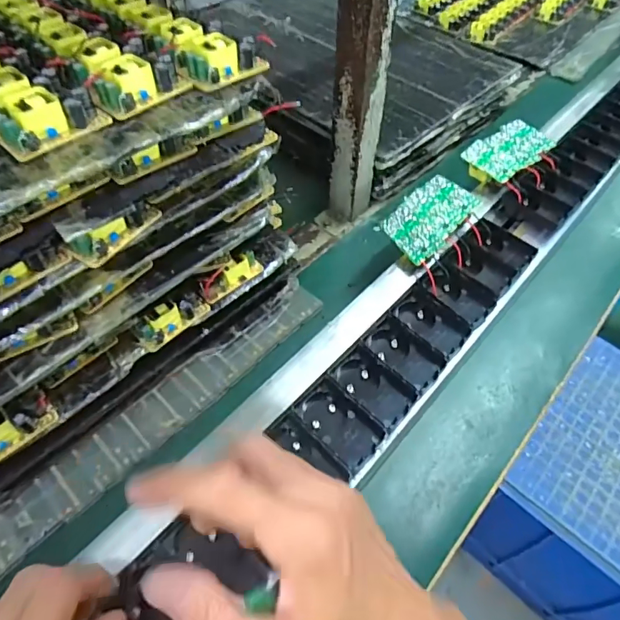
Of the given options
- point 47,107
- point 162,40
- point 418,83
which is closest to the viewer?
point 47,107

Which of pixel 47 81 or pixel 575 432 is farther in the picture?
pixel 575 432

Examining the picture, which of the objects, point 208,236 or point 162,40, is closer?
point 162,40

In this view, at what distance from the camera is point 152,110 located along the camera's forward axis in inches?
12.97

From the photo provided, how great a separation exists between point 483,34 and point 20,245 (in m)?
0.880

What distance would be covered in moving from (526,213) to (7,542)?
580 mm

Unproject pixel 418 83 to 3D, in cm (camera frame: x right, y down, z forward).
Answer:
(15.7, -32.7, 65.1)

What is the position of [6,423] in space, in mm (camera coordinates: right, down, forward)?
(-224, 82, 365)

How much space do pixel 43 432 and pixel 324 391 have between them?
220mm

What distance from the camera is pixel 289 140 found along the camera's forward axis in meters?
0.647

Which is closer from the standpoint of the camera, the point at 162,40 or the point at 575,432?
the point at 162,40

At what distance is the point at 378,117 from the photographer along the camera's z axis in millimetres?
495

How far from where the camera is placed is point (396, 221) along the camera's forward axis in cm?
48.0

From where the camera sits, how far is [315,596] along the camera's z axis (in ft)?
0.700

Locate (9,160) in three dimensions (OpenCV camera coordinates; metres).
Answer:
(-0.187, -0.094, 0.296)

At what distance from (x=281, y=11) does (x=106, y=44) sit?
1.799 ft

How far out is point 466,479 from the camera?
42.8 cm

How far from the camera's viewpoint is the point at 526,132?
1.851 ft

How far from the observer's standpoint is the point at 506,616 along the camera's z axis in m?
0.992

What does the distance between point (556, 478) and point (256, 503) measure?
736mm

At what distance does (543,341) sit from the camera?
0.507m

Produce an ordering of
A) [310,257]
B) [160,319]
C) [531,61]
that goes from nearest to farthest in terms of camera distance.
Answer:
[160,319], [310,257], [531,61]

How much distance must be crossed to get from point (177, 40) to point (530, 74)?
27.75 inches
